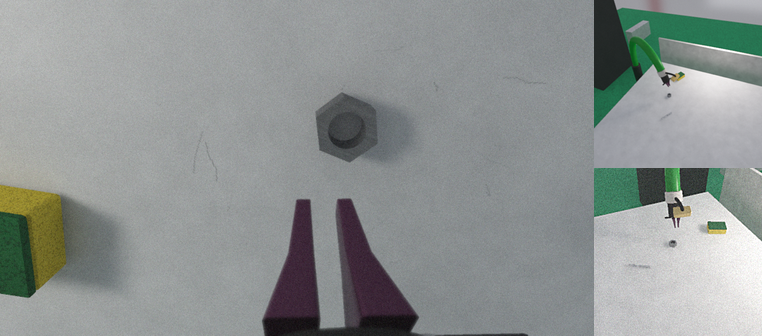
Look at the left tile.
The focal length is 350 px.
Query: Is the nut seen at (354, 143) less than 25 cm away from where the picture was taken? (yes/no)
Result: Yes
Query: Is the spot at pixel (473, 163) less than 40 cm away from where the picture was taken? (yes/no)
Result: Yes
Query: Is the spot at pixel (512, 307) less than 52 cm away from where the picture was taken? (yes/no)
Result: Yes
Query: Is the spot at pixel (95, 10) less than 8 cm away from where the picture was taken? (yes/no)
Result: No
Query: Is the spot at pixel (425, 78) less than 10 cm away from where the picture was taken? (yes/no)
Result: No
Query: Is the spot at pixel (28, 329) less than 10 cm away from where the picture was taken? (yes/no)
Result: No
